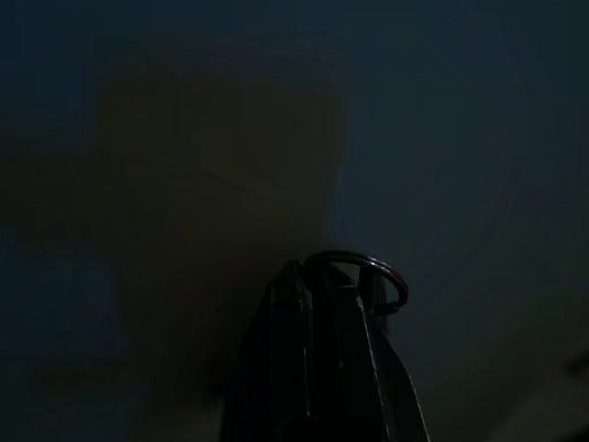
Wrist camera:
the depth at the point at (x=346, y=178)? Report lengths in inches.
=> 4.0 in
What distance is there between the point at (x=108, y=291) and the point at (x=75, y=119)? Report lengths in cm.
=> 3.7 cm
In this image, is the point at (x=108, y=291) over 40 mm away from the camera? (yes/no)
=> yes
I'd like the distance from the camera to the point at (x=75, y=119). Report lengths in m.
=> 0.072 m
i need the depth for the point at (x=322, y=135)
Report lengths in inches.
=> 3.6 in
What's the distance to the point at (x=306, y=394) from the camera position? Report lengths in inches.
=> 2.6 in
